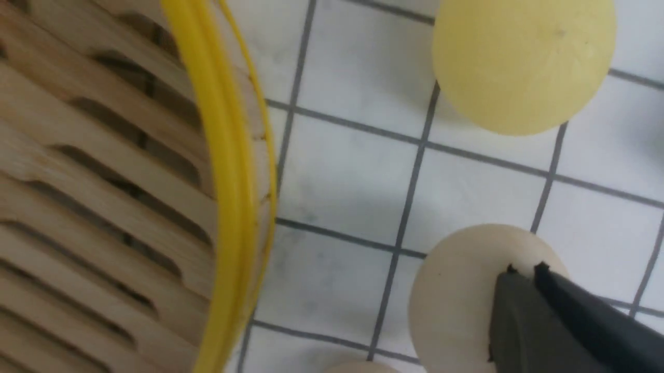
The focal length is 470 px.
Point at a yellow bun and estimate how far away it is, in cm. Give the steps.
Position in the image: (524, 49)
Endpoints: (434, 67), (609, 67)
Size in the image = 609 - 434 = 175 px
Physical size ≈ 4.9 cm
Distance = focal length · physical size / size in the image = 470 · 4.9 / 175 = 13.2 cm
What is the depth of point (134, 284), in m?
0.149
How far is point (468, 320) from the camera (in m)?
0.113
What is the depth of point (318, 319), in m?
0.180
